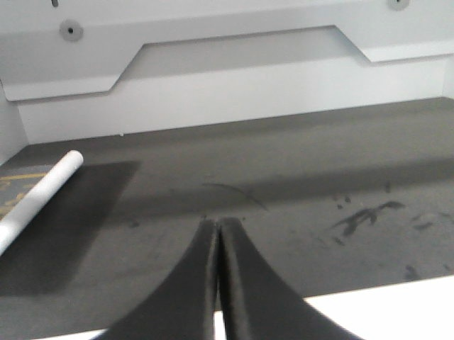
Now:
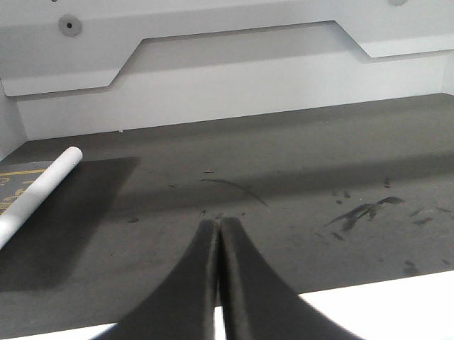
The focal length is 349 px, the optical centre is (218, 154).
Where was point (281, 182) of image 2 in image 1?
[281, 186]
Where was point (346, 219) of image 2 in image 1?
[347, 224]
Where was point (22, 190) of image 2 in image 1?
[23, 195]
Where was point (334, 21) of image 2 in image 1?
[334, 26]
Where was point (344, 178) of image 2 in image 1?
[345, 182]
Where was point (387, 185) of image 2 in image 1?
[388, 190]
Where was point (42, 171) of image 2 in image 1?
[42, 175]
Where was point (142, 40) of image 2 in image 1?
[143, 45]
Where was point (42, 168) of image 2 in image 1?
[42, 173]
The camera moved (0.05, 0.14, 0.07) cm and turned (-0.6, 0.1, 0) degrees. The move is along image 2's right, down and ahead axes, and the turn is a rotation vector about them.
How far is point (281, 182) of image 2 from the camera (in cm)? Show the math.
Same point in image 1: (281, 186)
Lens distortion: small
With the camera's turn undone = (281, 186) rotated by (0.6, -0.1, 0) degrees = (280, 182)
Shift in x = 280 - 281 = -1 px, too small to triangulate
Estimated depth ~ 59.4 cm
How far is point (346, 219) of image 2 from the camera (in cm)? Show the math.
Same point in image 1: (347, 224)
Lens distortion: small
With the camera's turn undone = (347, 224) rotated by (0.6, -0.1, 0) degrees = (346, 220)
Shift in y = 220 - 219 = 1 px, too small to triangulate
Estimated depth ~ 47.2 cm
